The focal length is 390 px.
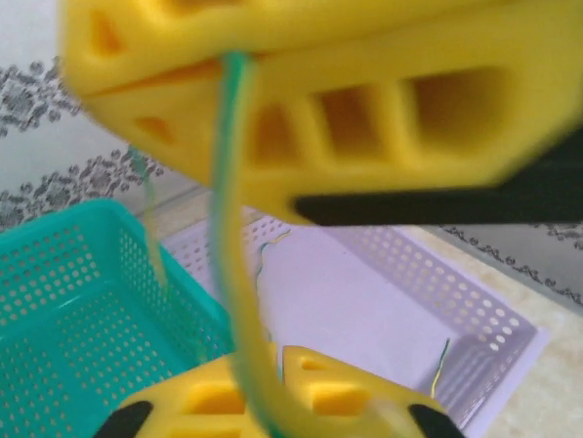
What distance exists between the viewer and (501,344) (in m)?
0.425

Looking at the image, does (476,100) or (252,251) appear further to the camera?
(252,251)

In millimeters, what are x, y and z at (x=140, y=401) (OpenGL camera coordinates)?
(-26, -31, -64)

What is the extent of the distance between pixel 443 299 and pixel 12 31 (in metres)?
0.553

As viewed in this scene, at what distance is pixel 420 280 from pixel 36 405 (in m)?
0.440

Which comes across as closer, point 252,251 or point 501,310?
point 501,310

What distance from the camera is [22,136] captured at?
1.403 ft

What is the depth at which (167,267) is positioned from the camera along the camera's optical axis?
14.57 inches

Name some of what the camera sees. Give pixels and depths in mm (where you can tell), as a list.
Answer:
- cable (228, 211)
- teal basket (69, 280): 440 mm
- yellow-green wire (440, 362)

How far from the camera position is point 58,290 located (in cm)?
43.4

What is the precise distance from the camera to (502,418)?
39.1cm

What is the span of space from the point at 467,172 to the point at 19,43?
0.488 metres

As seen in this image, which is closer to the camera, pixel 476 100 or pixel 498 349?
pixel 476 100

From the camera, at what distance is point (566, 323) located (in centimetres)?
48.9

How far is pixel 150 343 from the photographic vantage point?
418 millimetres

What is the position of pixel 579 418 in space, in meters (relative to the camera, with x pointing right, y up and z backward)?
(0.294, -0.204, -0.398)

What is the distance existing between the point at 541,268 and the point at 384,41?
2.179 ft

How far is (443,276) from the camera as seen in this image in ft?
1.498
